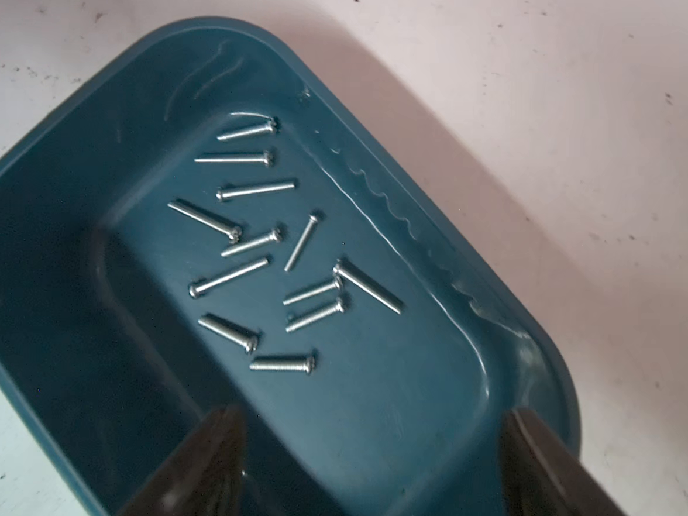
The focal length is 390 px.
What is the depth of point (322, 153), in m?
0.22
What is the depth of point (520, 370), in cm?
18.3
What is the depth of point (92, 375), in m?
0.17
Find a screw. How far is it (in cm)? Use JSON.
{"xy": [200, 287], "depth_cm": 21.1}
